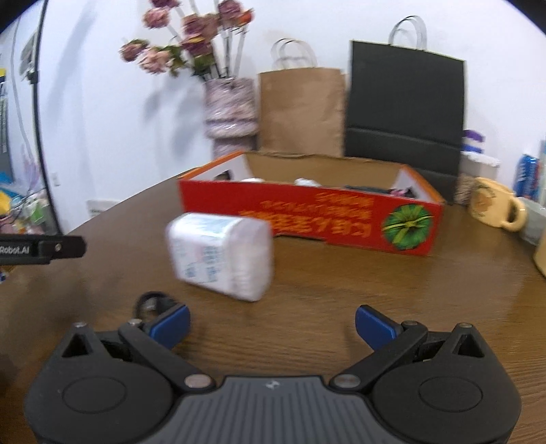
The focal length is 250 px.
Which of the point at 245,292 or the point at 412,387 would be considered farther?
the point at 245,292

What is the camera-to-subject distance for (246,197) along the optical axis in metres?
0.298

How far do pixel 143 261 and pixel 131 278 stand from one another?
0.034 metres

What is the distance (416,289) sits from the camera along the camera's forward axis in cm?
22.5

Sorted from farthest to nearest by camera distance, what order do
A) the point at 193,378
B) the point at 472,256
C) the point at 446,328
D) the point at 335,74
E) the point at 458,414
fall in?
the point at 335,74
the point at 472,256
the point at 446,328
the point at 193,378
the point at 458,414

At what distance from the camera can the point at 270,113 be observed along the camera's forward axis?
1.841 ft

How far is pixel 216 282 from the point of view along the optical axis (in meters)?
0.213

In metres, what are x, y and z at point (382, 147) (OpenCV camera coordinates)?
(0.224, -0.204, 0.462)

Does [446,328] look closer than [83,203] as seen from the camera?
Yes

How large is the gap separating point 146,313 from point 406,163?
1.708 ft

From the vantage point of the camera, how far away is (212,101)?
1.689ft

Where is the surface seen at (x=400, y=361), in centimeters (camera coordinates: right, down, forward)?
(4.0, 3.6, 6.6)

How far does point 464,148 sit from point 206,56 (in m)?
0.603

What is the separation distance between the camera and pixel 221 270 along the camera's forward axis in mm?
203

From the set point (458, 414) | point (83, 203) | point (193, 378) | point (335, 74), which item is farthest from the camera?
point (83, 203)

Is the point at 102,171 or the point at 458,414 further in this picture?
the point at 102,171

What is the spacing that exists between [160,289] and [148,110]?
0.774 metres

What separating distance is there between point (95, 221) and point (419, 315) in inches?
20.40

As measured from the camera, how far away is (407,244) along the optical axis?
0.894ft

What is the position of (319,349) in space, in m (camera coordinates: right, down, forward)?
(0.033, 0.075, 0.173)

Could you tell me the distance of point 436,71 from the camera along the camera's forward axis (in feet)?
1.115

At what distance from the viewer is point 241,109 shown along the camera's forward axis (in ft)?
1.730

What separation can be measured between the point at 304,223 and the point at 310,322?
0.134m
